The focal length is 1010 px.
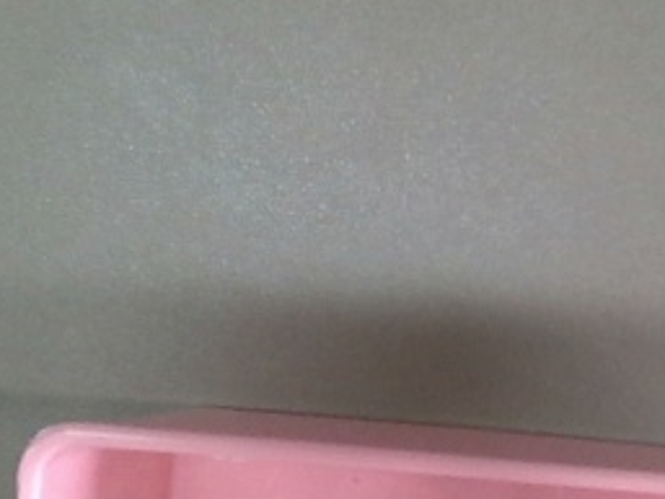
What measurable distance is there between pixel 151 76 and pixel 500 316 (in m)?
0.093

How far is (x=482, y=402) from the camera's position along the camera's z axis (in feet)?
0.731

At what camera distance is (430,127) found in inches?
8.82

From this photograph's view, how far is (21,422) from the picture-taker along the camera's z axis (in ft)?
0.750

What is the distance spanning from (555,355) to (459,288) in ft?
0.087

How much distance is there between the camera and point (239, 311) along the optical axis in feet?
0.742

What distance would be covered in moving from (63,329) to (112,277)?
0.016 m

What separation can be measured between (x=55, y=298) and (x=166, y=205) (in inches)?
1.26

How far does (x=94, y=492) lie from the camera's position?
174 millimetres

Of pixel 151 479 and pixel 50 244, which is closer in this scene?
pixel 151 479

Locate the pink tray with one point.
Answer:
(467, 495)

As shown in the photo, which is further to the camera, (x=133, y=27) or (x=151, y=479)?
(x=133, y=27)

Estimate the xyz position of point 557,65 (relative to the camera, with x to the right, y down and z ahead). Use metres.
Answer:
(0.050, -0.041, 0.223)

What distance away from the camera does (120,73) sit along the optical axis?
22.8 cm

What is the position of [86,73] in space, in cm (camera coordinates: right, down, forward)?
(-5.3, -3.8, 22.9)

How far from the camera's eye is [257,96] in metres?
0.226

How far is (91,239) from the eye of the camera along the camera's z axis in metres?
0.228
